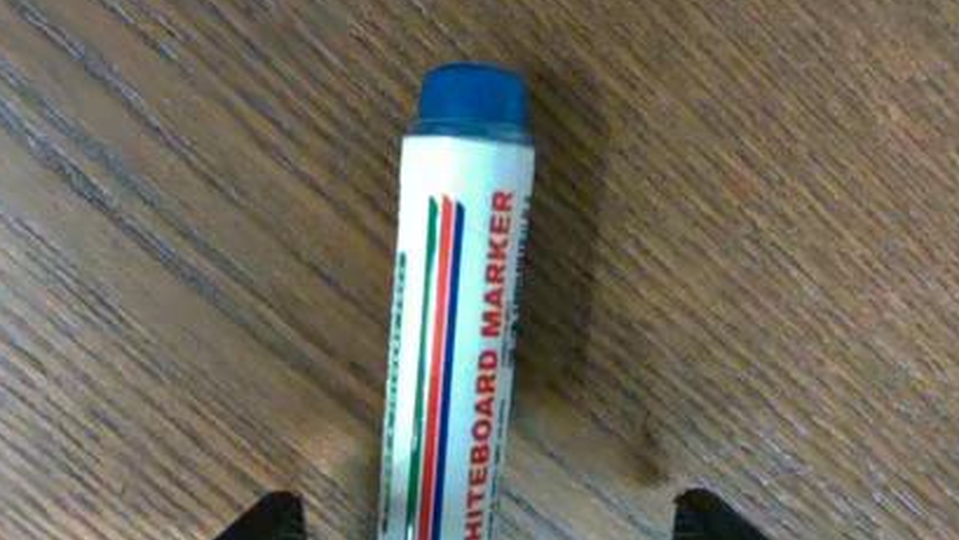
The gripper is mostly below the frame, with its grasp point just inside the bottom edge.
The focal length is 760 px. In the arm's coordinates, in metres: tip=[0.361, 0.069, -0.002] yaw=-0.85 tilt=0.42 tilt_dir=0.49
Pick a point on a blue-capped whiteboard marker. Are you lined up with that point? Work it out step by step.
Blue-capped whiteboard marker: at (460, 353)
Going straight down, the gripper lands at: (491, 529)
Offset right in the image ~ -0.004 m
Offset up in the image ~ 0.024 m
Image right, in the arm's axes = (cos(yaw), sin(yaw)) = (cos(-0.85), sin(-0.85)) = (0.660, -0.751)
Image up, in the arm's axes = (-sin(yaw), cos(yaw)) = (0.751, 0.660)
Move = offset right * image right + offset up * image up = -0.004 * (0.660, -0.751) + 0.024 * (0.751, 0.660) = (0.015, 0.019) m
Target = tip + move = (0.361, 0.069) + (0.015, 0.019) = (0.376, 0.088) m
Length of the move = sqrt(0.015**2 + 0.019**2) = 0.024 m
Lined up (within 0.02 m)? 0.024 >= 0.02, so no
